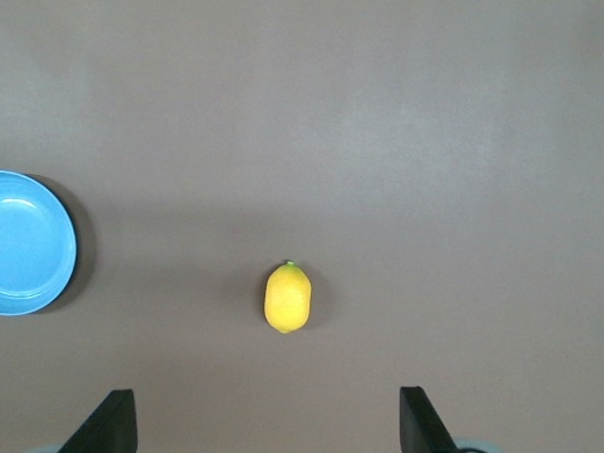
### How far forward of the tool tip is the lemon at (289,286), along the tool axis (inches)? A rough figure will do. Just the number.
15

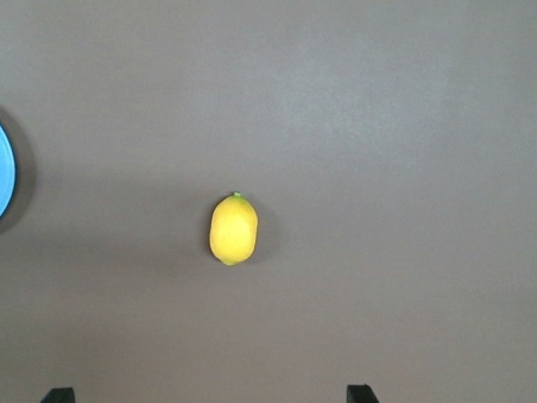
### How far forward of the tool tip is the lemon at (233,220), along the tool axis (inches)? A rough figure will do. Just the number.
16

